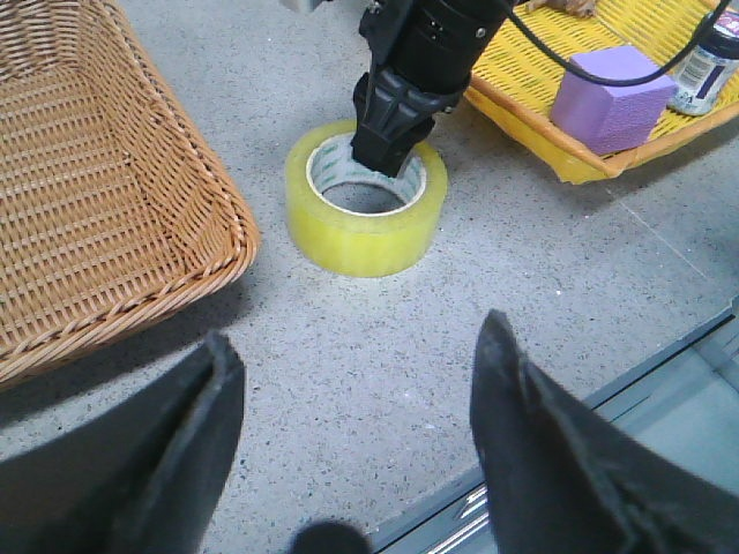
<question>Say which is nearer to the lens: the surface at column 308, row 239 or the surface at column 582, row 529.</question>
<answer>the surface at column 582, row 529</answer>
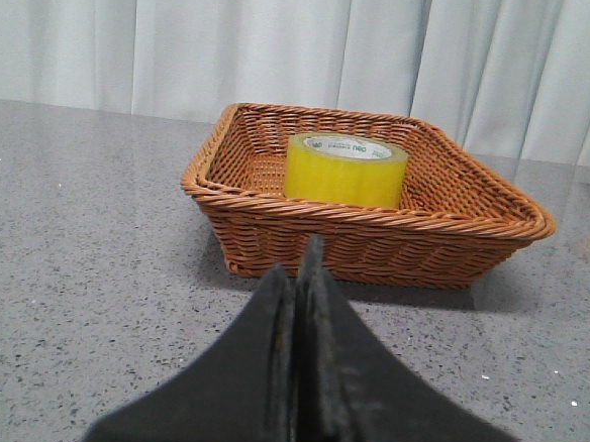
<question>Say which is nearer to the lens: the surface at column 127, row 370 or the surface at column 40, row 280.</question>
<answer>the surface at column 127, row 370</answer>
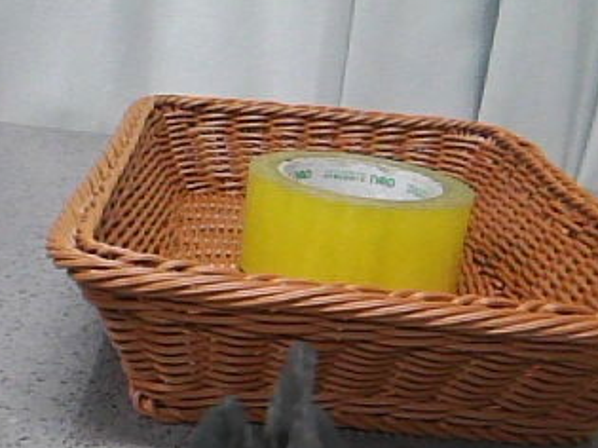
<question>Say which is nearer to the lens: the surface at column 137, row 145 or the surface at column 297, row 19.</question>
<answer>the surface at column 137, row 145</answer>
